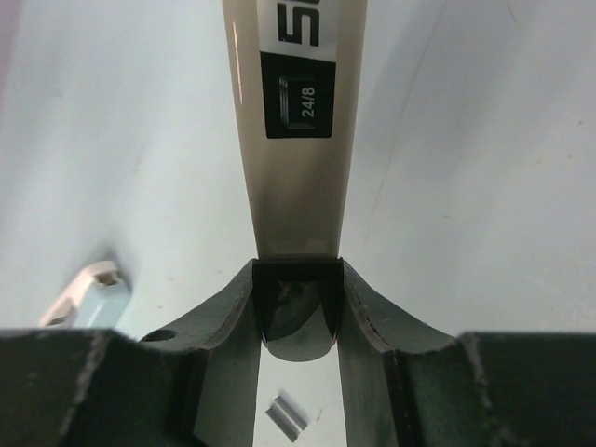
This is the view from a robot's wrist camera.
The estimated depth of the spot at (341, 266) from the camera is 0.12 m.
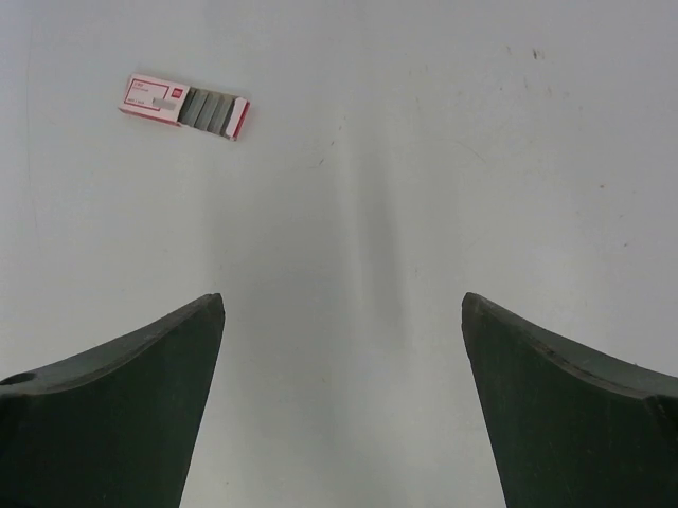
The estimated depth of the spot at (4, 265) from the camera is 0.40 m.
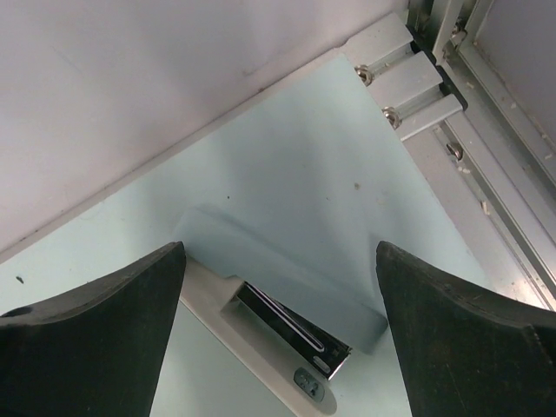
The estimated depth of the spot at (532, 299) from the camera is 0.16 m.
